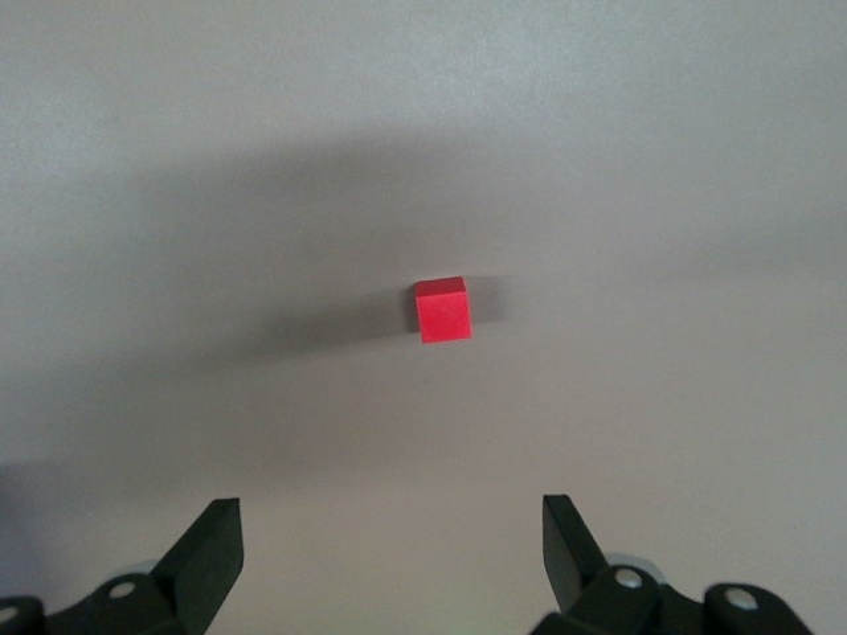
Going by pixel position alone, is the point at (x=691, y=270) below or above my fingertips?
above
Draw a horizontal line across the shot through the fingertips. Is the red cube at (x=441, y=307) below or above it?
above
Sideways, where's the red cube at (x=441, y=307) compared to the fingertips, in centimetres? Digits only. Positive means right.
2
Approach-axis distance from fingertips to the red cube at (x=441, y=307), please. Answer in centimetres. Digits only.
19
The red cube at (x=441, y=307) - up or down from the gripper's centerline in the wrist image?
up
